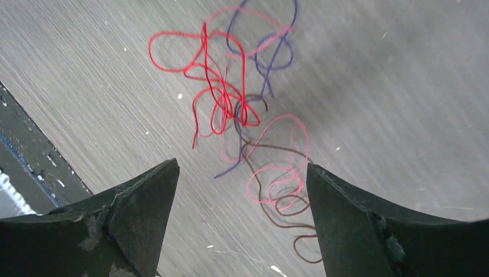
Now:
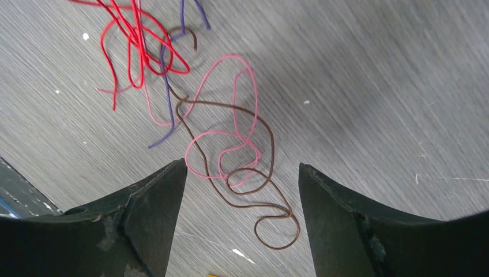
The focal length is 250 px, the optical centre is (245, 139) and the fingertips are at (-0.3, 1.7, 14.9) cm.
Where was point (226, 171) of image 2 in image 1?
[274, 198]
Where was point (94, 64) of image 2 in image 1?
[182, 115]
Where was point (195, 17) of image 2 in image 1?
[263, 89]
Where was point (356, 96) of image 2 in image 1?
[372, 146]
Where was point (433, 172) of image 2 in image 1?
[429, 202]
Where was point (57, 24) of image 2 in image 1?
[161, 87]
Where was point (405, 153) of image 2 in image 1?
[408, 187]
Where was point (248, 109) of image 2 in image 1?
[295, 150]
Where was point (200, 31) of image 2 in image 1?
[266, 98]
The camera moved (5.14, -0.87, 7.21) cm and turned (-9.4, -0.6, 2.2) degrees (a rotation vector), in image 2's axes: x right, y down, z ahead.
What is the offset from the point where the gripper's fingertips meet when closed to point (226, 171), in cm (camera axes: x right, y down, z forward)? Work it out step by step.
Match in image 1: (274, 198)
Lens distortion: small
Corrected for the turn = (274, 198) rotated by (9.4, 0.6, -2.2) degrees = (277, 155)
Disparity in x = 277 − 226 = 51 px
Pixels from centre = 277 − 245 = 32 px
Depth = (focal length × move right − pixels from centre × move ahead) / disparity = (250 × 5.14 − 32 × 7.21) / 51 = (1285 − 230.72) / 51 = 1054.28 / 51 = 20.7 cm
Right of the camera = (x − centre x) × depth / focal length = (226 − 245) × 20.7 / 250 = -1.6 cm
Down from the camera = (y − centre y) × depth / focal length = (171 − 139) × 20.7 / 250 = 2.6 cm
Offset = (right, down, depth) − fingertips = (-1.6, 2.6, 20.7) − (-0.3, 1.7, 14.9) = (-1.3, 0.9, 5.8) cm
Would the fingertips close on that exact spot? no
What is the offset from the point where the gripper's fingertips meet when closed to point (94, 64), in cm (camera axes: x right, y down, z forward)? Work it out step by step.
Match in image 1: (182, 115)
Lens distortion: small
Corrected for the turn = (182, 115) rotated by (9.4, 0.6, -2.2) degrees = (181, 75)
Disparity in x = 181 − 94 = 87 px
Pixels from centre = 181 − 245 = -64 px
Depth = (focal length × move right − pixels from centre × move ahead) / disparity = (250 × 5.14 − (-64) × 7.21) / 87 = (1285 − (-461.44)) / 87 = 1746.44 / 87 = 20.1 cm
Right of the camera ≈ -12.4 cm
Down from the camera ≈ -6.1 cm
Offset = (right, down, depth) − fingertips = (-12.4, -6.1, 20.1) − (-0.3, 1.7, 14.9) = (-12.1, -7.8, 5.2) cm
Would the fingertips close on that exact spot? no
